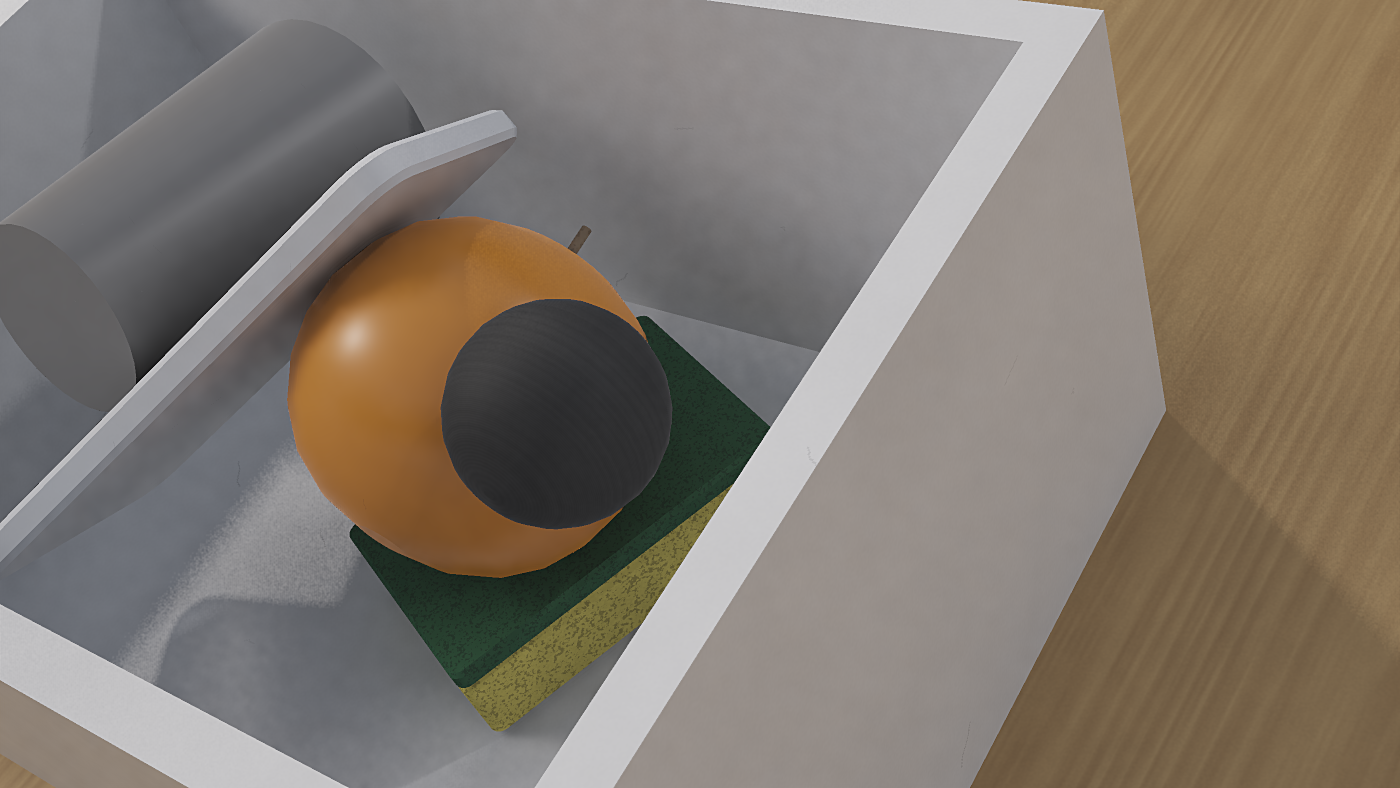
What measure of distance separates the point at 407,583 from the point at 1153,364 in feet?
0.594

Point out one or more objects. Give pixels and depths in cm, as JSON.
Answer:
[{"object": "phone", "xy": [246, 334], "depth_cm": 34.9}]

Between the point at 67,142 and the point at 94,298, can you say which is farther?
the point at 67,142

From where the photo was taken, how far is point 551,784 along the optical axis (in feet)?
0.780

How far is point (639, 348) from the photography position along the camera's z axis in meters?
0.300

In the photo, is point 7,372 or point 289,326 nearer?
point 289,326

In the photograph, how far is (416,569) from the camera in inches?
15.53

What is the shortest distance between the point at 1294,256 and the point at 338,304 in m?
0.235

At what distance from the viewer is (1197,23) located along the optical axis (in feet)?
1.572

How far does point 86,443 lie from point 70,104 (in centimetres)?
14.5

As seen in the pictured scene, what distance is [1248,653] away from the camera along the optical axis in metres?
0.349

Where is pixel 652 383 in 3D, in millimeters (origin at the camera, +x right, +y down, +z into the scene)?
(-9, -2, 299)

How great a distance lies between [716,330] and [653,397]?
158 mm

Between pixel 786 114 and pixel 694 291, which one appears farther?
pixel 694 291

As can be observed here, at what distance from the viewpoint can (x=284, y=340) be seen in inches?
15.41

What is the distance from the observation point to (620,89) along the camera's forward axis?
393mm

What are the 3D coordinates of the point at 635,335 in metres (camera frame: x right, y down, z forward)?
(-0.012, -0.011, 0.303)

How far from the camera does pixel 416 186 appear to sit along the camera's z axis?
1.133 ft
